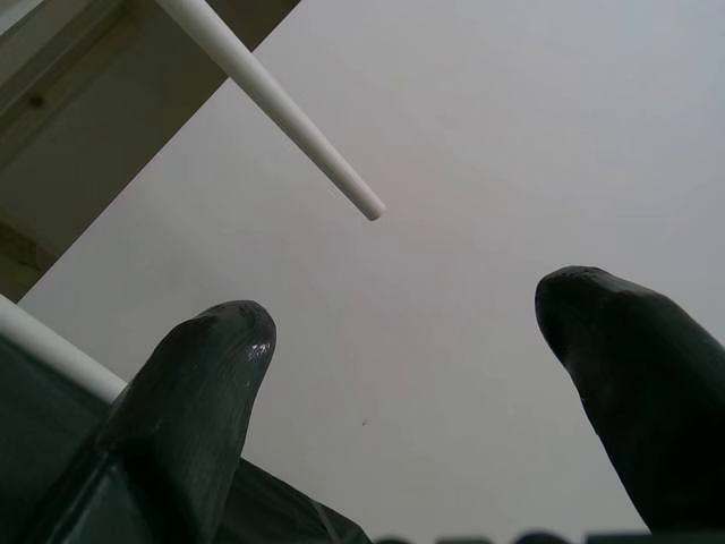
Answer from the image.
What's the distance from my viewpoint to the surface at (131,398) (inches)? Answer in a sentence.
I'd estimate 2.5 inches.
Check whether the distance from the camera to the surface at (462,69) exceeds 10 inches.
yes
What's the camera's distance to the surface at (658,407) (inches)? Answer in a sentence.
It's about 2.6 inches away.
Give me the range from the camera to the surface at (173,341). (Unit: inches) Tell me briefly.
Maybe 2.9 inches.
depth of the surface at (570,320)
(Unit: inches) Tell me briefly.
3.5 inches from the camera.
